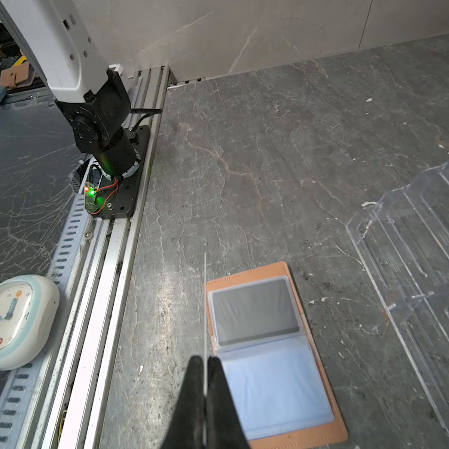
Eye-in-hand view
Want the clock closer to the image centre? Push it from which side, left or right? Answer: left
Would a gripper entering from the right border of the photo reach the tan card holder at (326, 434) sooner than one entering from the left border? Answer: yes
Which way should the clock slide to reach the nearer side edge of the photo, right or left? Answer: left
